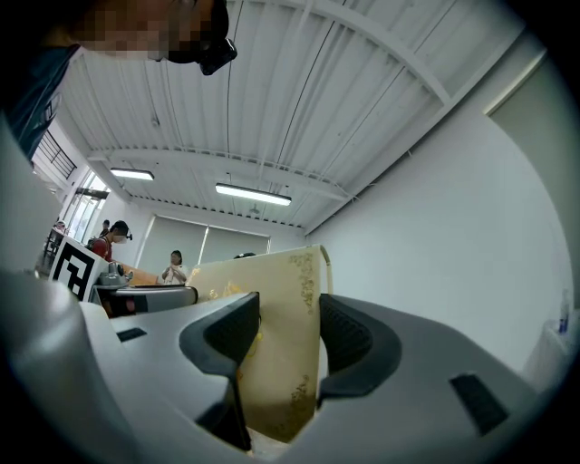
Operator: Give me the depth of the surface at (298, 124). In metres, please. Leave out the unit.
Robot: 1.276
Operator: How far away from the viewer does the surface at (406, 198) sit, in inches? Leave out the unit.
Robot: 49.9
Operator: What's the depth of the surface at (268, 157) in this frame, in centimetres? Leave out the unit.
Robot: 172.3
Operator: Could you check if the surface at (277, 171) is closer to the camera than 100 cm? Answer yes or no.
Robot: no
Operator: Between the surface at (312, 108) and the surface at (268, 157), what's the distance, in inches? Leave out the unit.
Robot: 33.3
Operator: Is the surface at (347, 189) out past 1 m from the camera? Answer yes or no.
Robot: yes
